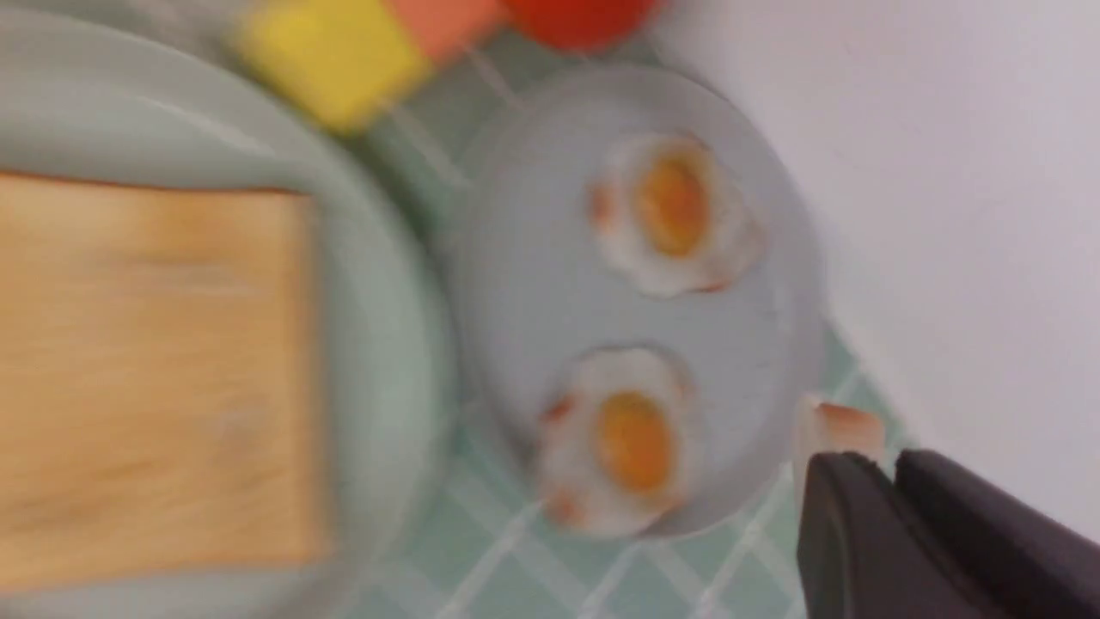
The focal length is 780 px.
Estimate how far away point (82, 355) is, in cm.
19.7
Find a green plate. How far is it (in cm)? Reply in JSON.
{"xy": [124, 113], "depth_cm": 22.2}
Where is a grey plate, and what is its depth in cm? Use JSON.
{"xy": [547, 306], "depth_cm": 30.1}
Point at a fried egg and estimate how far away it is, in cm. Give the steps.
Pixel: (620, 426)
Edge pixels: (621, 348), (621, 535)
Size in pixels = 535 - 348 = 187 px
True size ≈ 7.3 cm
Depth = focal length * true size / size in pixels = 780 * 7.3 / 187 = 30.4 cm
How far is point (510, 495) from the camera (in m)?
0.301
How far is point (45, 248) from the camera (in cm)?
19.4
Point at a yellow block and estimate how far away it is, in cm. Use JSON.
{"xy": [330, 48], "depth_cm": 22.4}
